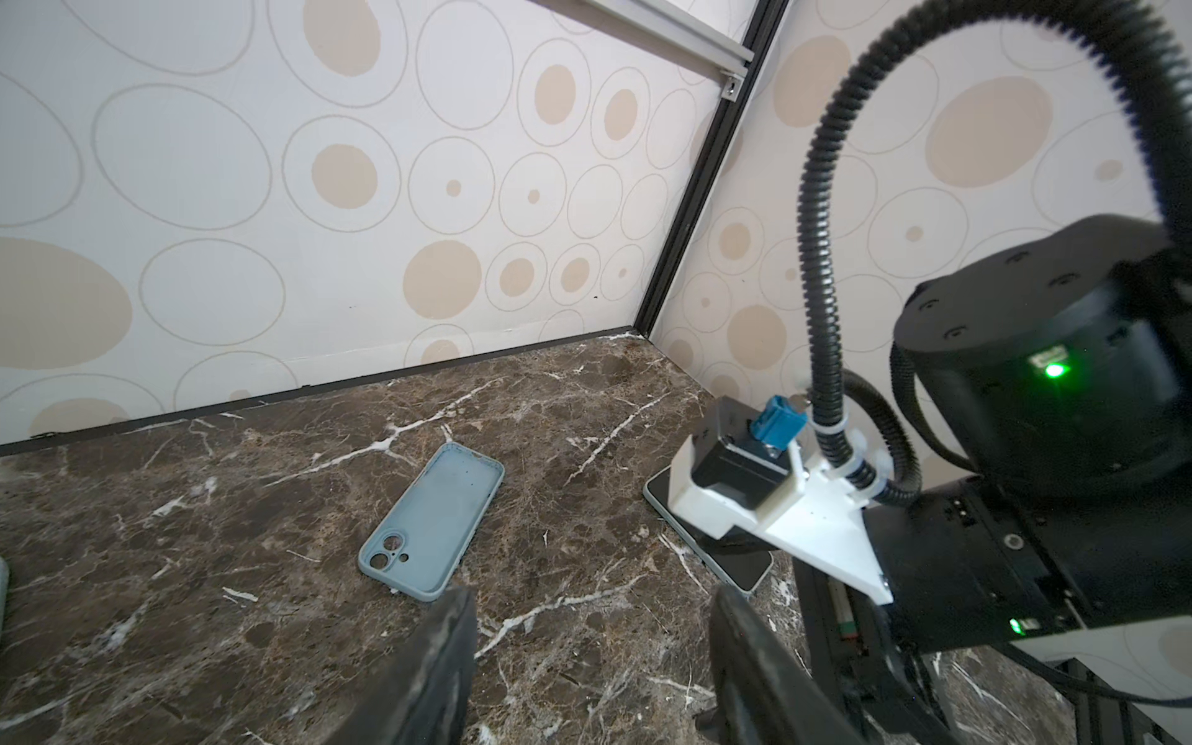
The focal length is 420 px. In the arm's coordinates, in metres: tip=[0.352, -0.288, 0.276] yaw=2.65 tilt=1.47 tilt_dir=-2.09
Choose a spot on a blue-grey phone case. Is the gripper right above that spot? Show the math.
Blue-grey phone case: at (433, 523)
Where the gripper would land: below the image
Offset right in the image: about -0.071 m
Offset up in the image: about 0.202 m
Image right, in the arm's axes = (cos(yaw), sin(yaw)) = (cos(2.65), sin(2.65)) = (-0.882, 0.472)
Image up, in the arm's axes = (-sin(yaw), cos(yaw)) = (-0.472, -0.882)
Move = offset right * image right + offset up * image up = -0.071 * (-0.882, 0.472) + 0.202 * (-0.472, -0.882) = (-0.033, -0.212) m
Target = tip + move = (0.352, -0.288) + (-0.033, -0.212) = (0.319, -0.500) m
Length of the move = sqrt((-0.033)^2 + (-0.212)^2) = 0.215 m
Lined up (within 0.02 m)? 0.215 >= 0.02, so no
